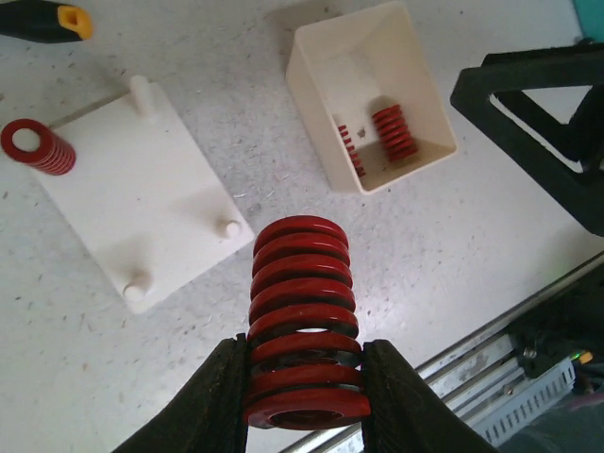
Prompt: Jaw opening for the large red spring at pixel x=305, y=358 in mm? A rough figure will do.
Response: 26

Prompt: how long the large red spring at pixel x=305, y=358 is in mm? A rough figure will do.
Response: 54

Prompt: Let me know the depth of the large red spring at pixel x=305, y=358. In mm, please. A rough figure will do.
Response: 82

